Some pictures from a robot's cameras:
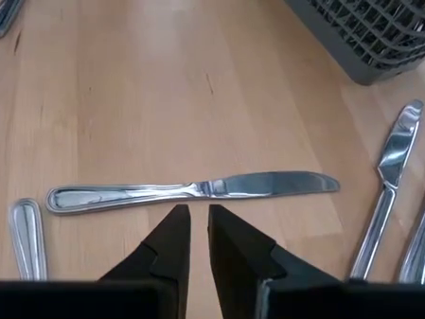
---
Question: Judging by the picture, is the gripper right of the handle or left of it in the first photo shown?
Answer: Left

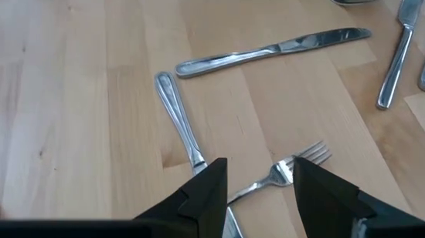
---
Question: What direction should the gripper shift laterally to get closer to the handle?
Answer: Right

